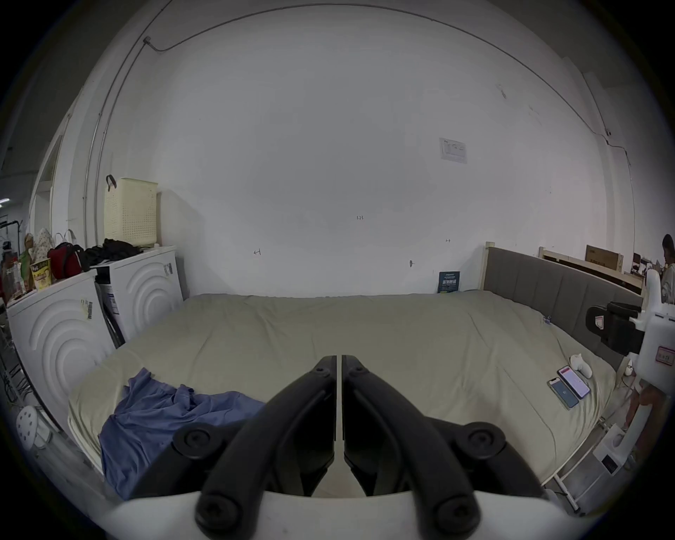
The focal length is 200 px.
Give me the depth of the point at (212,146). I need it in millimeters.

1015 millimeters

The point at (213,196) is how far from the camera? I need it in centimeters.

110.1 centimeters

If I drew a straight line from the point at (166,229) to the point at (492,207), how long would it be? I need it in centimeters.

246.8 centimeters

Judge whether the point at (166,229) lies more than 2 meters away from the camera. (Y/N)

N

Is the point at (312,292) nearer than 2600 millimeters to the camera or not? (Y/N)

Y

